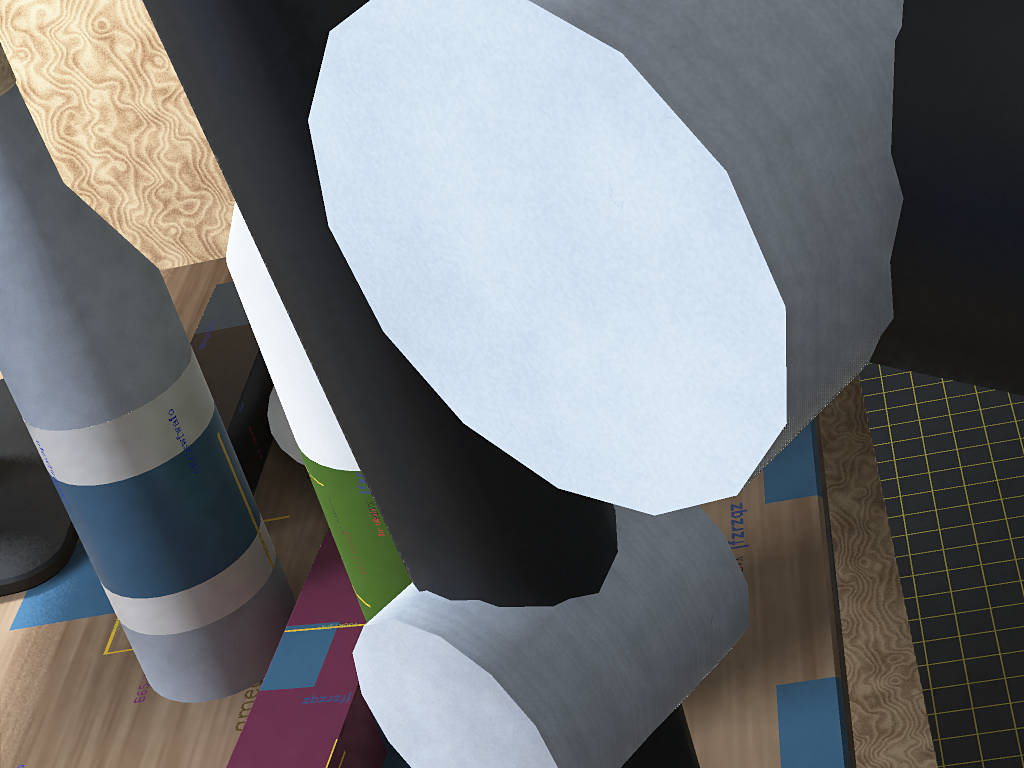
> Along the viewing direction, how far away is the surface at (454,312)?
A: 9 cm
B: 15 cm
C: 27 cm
C
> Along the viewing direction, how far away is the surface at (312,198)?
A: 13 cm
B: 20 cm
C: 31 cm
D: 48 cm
D
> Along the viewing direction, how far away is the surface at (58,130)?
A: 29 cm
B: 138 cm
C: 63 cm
B
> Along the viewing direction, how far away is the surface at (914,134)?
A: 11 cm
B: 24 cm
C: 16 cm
B
